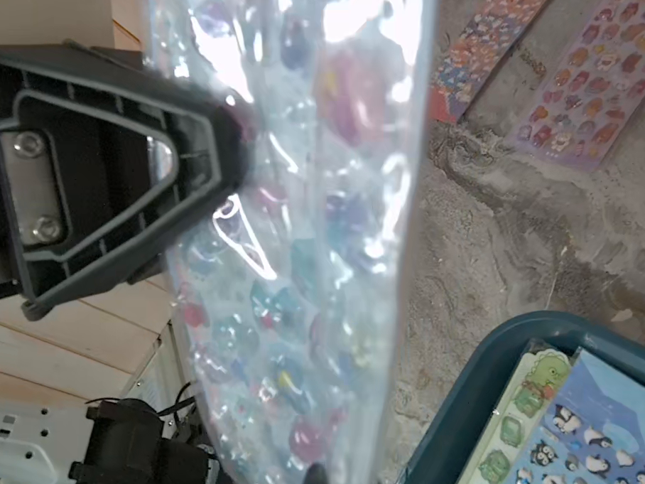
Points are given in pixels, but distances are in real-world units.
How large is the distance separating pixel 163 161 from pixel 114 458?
0.407m

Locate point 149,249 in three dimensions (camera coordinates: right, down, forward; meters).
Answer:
(-0.042, 0.001, 0.119)

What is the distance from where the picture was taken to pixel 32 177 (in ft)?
0.411

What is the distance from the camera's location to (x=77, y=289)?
0.416 feet

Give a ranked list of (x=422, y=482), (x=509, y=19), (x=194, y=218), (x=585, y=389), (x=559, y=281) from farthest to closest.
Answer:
(x=509, y=19), (x=559, y=281), (x=422, y=482), (x=585, y=389), (x=194, y=218)

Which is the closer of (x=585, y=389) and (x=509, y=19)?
(x=585, y=389)

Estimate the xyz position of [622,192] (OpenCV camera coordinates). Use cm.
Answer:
(21.9, -3.4, 33.6)

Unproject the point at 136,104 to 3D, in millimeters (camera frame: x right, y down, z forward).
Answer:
(-43, -30, 112)

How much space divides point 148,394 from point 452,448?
0.592 metres

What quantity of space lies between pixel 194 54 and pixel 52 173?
5.2 cm

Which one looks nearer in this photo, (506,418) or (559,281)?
(506,418)

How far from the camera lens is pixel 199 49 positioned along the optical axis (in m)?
0.103

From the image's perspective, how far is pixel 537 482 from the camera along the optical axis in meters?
0.270

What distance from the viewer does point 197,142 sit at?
0.102 metres

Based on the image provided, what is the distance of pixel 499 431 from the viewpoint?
0.970ft

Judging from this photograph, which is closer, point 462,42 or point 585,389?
point 585,389

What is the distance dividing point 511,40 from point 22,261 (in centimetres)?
50.2

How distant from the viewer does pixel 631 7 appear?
1.293 ft

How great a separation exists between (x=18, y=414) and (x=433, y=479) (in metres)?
0.347

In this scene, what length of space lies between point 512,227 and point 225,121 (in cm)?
34.9

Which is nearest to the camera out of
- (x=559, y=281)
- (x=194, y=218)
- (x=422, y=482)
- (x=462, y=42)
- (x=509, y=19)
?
(x=194, y=218)

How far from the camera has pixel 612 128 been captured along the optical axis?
36.1 centimetres

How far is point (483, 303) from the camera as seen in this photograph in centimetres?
38.6
